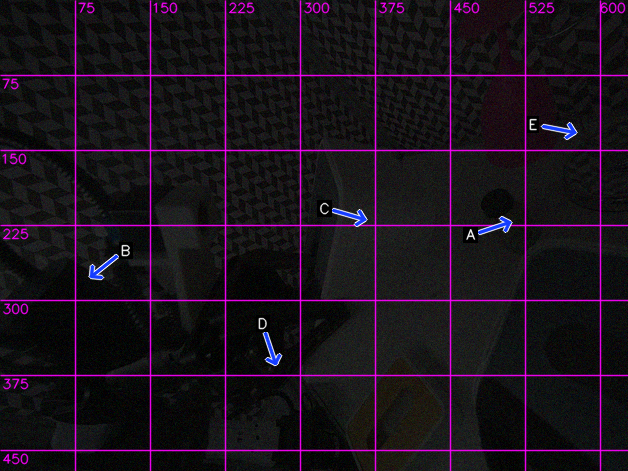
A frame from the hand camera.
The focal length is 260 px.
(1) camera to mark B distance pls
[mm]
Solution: 194 millimetres
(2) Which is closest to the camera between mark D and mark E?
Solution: mark D
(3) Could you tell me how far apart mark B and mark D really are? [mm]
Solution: 145 millimetres
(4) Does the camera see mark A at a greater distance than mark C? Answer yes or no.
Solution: yes
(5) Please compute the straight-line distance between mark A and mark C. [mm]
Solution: 368 millimetres
